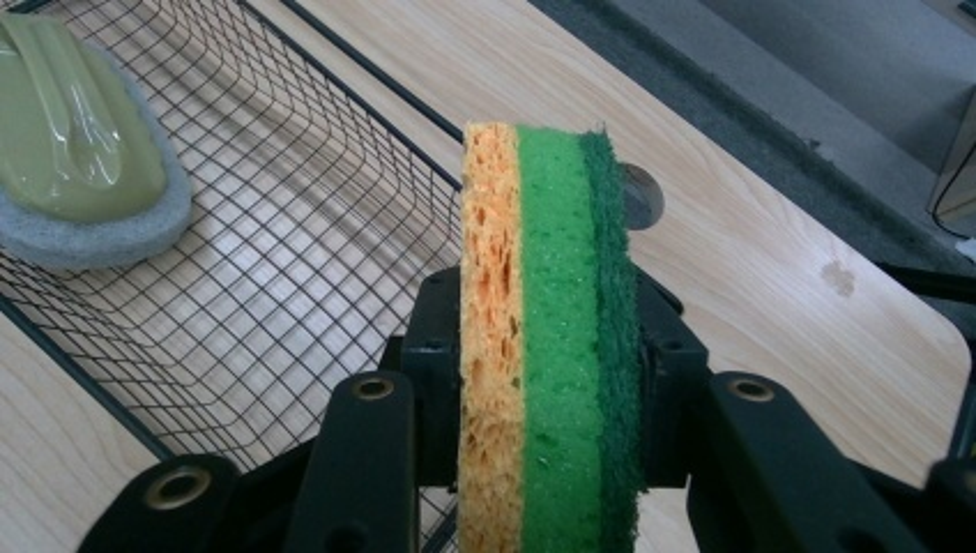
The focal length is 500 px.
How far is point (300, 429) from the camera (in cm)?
23.7
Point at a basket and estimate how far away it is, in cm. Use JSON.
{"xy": [212, 337], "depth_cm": 24.3}
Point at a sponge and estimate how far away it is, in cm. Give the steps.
Position in the image: (551, 406)
Endpoints: (461, 336), (636, 336)
Span in pixels = 636 − 461 = 175 px
True span ≈ 2.6 cm
Depth = focal length × true span ÷ span in pixels = 500 × 2.6 ÷ 175 = 7.4 cm
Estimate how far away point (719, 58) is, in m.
1.233
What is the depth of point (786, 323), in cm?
31.4
